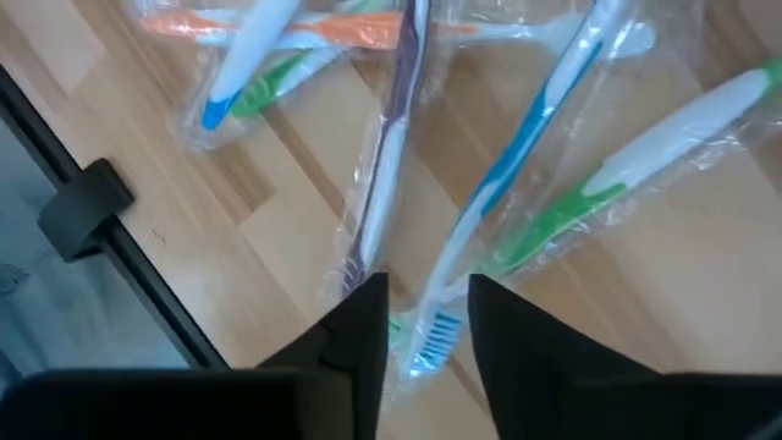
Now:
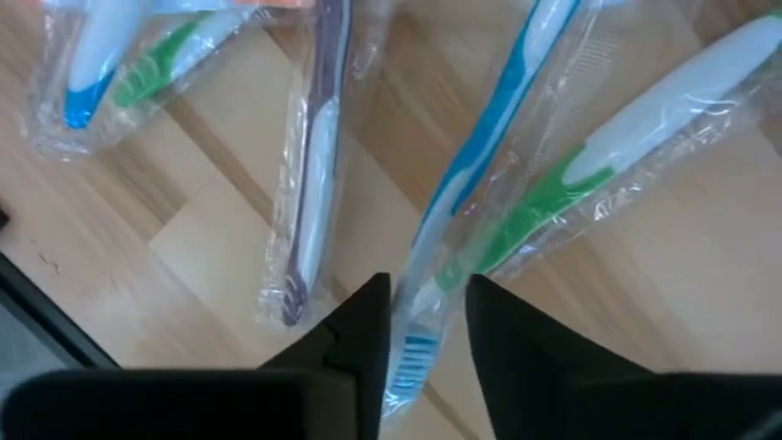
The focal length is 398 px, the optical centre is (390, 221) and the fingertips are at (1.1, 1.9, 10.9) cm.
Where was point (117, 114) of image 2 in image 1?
[233, 122]
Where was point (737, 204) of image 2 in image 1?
[732, 219]
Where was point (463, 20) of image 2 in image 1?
[508, 62]
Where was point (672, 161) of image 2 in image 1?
[675, 180]
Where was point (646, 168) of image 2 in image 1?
[653, 184]
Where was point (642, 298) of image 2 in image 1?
[648, 296]
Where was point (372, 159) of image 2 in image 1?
[425, 167]
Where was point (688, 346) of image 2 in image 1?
[691, 343]
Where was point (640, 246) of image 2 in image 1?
[647, 250]
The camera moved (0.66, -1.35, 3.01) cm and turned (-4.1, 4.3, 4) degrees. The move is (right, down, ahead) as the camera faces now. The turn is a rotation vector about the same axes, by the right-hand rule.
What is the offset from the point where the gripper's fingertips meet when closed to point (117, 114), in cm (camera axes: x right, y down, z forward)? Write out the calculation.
In image 1: (233, 122)
Lens distortion: small
With the camera's turn undone = (233, 122) rotated by (4.1, -4.3, -4) degrees = (186, 100)
Shift in x = 186 - 117 = 69 px
Pixels from centre = 186 - 390 = -204 px
Depth = (focal length × move right - pixels from centre × move ahead) / shift = (398 × 0.66 - (-204) × 3.01) / 69 = (262.68 - (-614.04)) / 69 = 876.72 / 69 = 12.7 cm
Right of the camera = (x - centre x) × depth / focal length = (117 - 390) × 12.7 / 398 = -8.7 cm
Down from the camera = (y - centre y) × depth / focal length = (114 - 221) × 12.7 / 398 = -3.4 cm
Offset = (right, down, depth) - fingertips = (-8.7, -3.4, 12.7) - (1.1, 1.9, 10.9) = (-9.8, -5.3, 1.8) cm
Between the fingers? no
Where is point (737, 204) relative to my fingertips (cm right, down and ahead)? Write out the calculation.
In image 1: (732, 219)
Lens distortion: small
With the camera's turn undone = (732, 219) rotated by (4.1, -4.3, -4) degrees = (683, 170)
Shift in x = 683 - 737 = -54 px
Pixels from centre = 683 - 390 = 293 px
Depth = (focal length × move right - pixels from centre × move ahead) / shift = (398 × 0.66 - 293 × 3.01) / (-54) = (262.68 - 881.93) / (-54) = -619.25 / (-54) = 11.5 cm
Right of the camera ≈ 10.2 cm
Down from the camera ≈ -0.5 cm
Offset = (right, down, depth) - fingertips = (10.2, -0.5, 11.5) - (1.1, 1.9, 10.9) = (9.1, -2.4, 0.6) cm
Between the fingers? no
